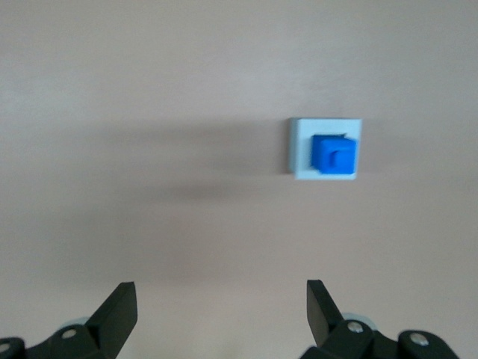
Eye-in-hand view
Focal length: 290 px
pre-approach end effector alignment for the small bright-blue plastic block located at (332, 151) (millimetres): 129 to the right / 61 up
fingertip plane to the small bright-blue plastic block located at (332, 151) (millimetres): 239
